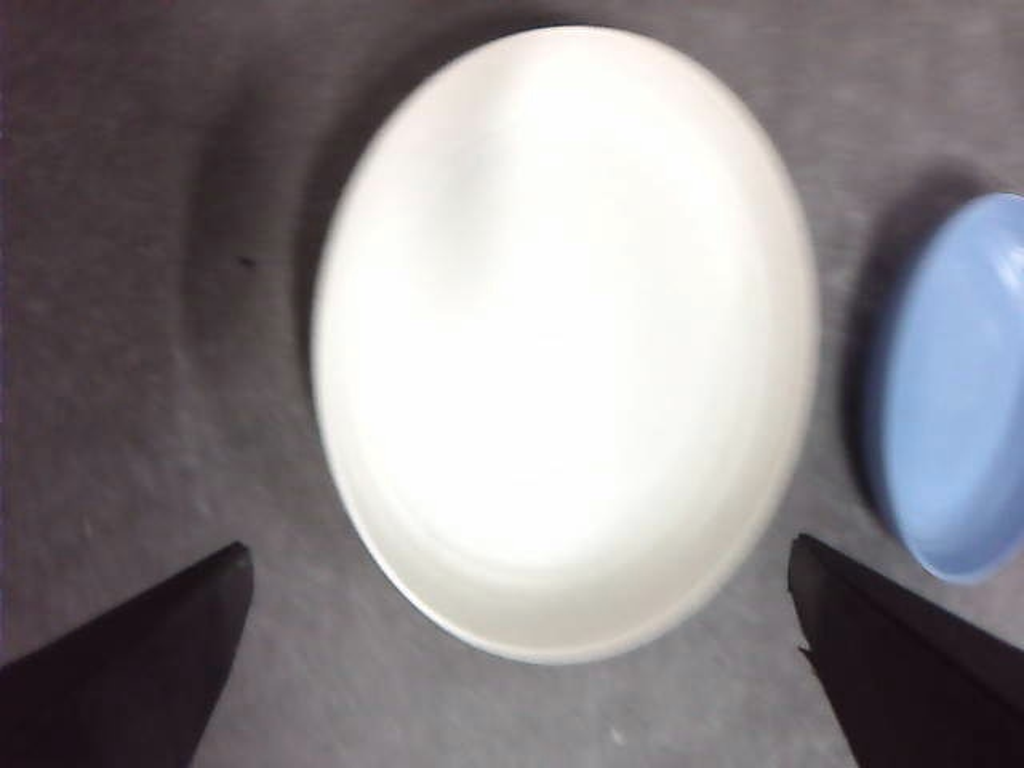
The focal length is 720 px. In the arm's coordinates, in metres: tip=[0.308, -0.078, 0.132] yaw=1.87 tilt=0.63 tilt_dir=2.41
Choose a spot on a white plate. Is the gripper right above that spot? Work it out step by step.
White plate: at (567, 327)
Spot straight below the gripper: (349, 476)
Gap right in the image ≈ 0.087 m
Gap up in the image ≈ 0.043 m
Image right, in the arm's axes = (cos(yaw), sin(yaw)) = (cos(1.87), sin(1.87)) = (-0.295, 0.956)
Image up, in the arm's axes = (-sin(yaw), cos(yaw)) = (-0.956, -0.295)
Move = gap right × image right + gap up × image up = 0.087 × (-0.295, 0.956) + 0.043 × (-0.956, -0.295) = (-0.067, 0.070) m
Goal = tip + move = (0.308, -0.078) + (-0.067, 0.070) = (0.241, -0.008) m
Distance to move = √((-0.067)² + 0.070²) = 0.097 m
Lined up (within 0.02 m)? 0.097 ≥ 0.02, so no
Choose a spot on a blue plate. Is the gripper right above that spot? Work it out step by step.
Blue plate: at (944, 432)
Spot straight below the gripper: (349, 476)
Gap right in the image ≈ 0.335 m
Gap up in the image ≈ -0.012 m, ignoring height (the point only appears above the landing spot because of the viewpoint)
Image right, in the arm's axes = (cos(yaw), sin(yaw)) = (cos(1.87), sin(1.87)) = (-0.295, 0.956)
Image up, in the arm's axes = (-sin(yaw), cos(yaw)) = (-0.956, -0.295)
Move = gap right × image right + gap up × image up = 0.335 × (-0.295, 0.956) + (-0.012) × (-0.956, -0.295) = (-0.087, 0.324) m
Goal = tip + move = (0.308, -0.078) + (-0.087, 0.324) = (0.221, 0.246) m
Distance to move = √((-0.087)² + 0.324²) = 0.335 m
Lined up (within 0.02 m)? 0.335 ≥ 0.02, so no
